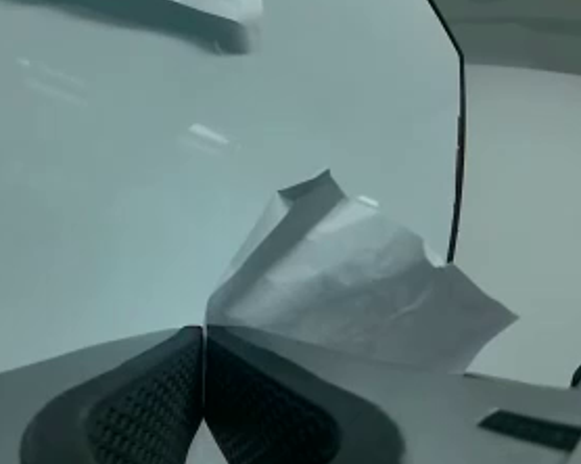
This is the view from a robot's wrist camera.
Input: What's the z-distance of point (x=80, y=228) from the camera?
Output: Maybe 13.1 cm.
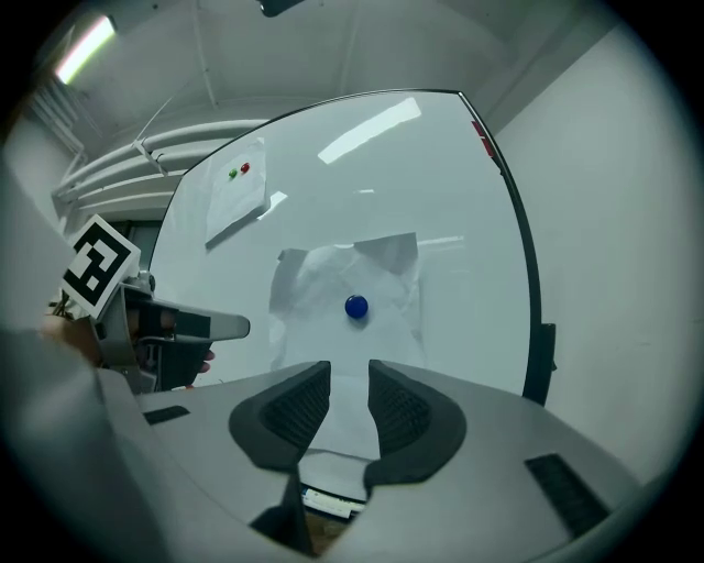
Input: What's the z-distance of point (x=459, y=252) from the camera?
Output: Maybe 19.6 cm.
